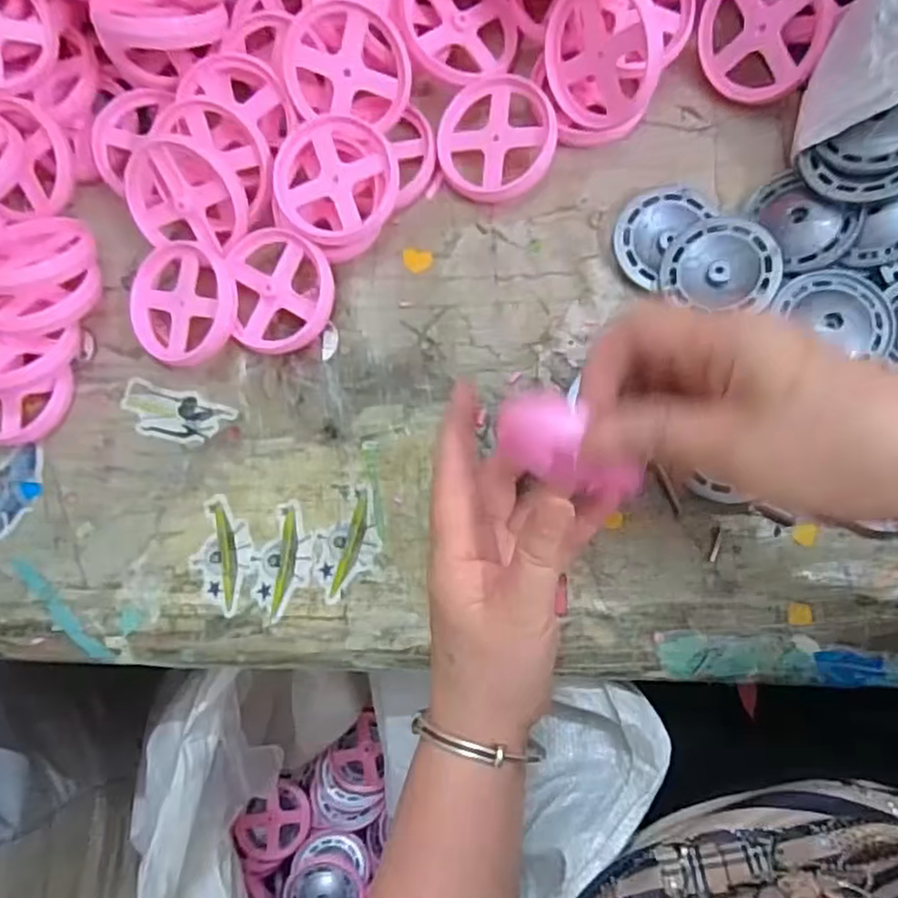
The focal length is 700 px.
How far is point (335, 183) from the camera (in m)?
0.359
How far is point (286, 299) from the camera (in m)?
0.364
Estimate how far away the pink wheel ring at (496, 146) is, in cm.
37.5
